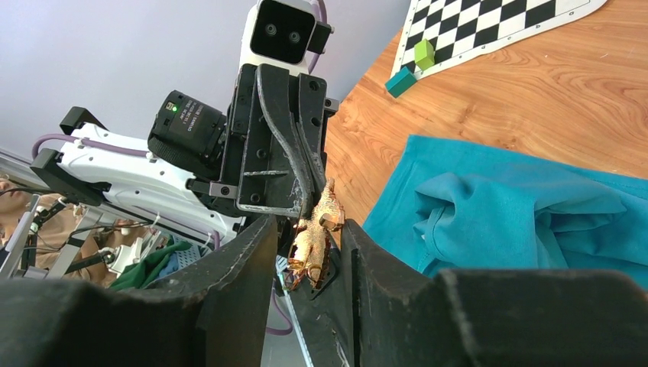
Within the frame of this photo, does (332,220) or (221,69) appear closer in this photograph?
(332,220)

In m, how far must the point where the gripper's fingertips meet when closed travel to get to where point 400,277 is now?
0.08

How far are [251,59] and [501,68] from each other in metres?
0.39

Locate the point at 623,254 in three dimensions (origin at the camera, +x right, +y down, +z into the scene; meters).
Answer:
(0.255, 0.062, 0.274)

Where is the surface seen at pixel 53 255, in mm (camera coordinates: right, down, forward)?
(-602, 167, 731)

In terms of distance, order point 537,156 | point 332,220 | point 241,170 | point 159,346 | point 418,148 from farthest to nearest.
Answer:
point 418,148
point 537,156
point 241,170
point 332,220
point 159,346

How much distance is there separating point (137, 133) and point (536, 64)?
2.363ft

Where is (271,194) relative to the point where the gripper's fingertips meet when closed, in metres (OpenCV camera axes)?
(-0.025, -0.010, 0.059)

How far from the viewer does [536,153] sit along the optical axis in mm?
375

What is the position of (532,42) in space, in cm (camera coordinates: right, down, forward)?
(29.4, -19.3, 45.0)

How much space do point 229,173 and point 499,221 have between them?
20.3cm

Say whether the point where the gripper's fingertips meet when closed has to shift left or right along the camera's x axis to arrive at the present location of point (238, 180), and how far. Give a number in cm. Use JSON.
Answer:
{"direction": "left", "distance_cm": 5.2}

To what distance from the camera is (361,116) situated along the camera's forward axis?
0.67m

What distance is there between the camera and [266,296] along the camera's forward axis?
0.390 ft

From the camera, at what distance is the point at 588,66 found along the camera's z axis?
378mm

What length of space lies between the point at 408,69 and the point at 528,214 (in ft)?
1.36

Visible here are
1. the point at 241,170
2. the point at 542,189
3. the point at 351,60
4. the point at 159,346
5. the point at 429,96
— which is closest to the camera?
the point at 159,346

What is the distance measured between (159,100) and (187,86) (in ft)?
0.21

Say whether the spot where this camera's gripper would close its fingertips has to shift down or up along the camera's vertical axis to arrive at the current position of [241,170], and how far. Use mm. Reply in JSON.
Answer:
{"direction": "up", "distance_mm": 25}

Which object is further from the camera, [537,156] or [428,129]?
[428,129]

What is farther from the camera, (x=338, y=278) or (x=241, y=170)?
(x=338, y=278)

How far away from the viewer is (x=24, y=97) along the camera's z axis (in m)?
0.59

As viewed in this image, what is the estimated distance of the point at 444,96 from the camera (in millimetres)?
526

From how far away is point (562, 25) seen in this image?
42.7 cm

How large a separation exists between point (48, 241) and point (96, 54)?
42.8cm

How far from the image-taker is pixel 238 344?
3.22 inches

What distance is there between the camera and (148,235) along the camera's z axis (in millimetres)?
1381
